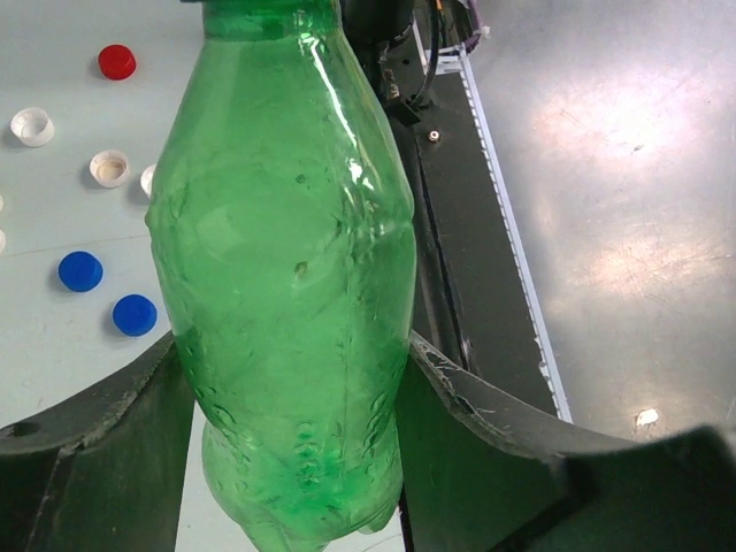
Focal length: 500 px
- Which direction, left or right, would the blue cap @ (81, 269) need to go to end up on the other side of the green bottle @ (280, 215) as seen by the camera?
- Right.
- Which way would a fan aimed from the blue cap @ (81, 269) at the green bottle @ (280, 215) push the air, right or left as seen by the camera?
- Right.
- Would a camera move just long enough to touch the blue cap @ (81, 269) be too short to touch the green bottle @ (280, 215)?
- No.
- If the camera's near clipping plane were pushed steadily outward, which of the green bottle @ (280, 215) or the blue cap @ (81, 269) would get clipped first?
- The green bottle.
